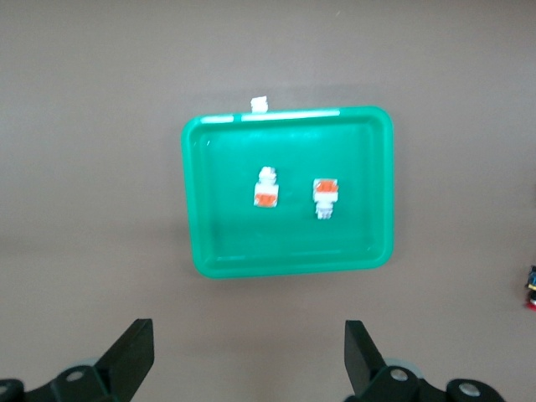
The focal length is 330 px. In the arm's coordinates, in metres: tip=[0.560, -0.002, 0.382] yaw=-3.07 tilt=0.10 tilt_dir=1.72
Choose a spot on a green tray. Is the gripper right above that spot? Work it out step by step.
Green tray: at (240, 239)
Spot straight below the gripper: (262, 202)
Offset right in the image ~ -0.040 m
Offset up in the image ~ -0.068 m
Image right, in the arm's axes = (cos(yaw), sin(yaw)) = (cos(-3.07), sin(-3.07)) = (-0.997, -0.072)
Image up, in the arm's axes = (-sin(yaw), cos(yaw)) = (0.072, -0.997)
Move = offset right * image right + offset up * image up = -0.040 * (-0.997, -0.072) + (-0.068) * (0.072, -0.997) = (0.035, 0.071) m
Goal = tip + move = (0.560, -0.002) + (0.035, 0.071) = (0.595, 0.069) m
Length of the move = sqrt(0.035**2 + 0.071**2) = 0.079 m
Lined up (within 0.02 m)? 0.079 >= 0.02, so no
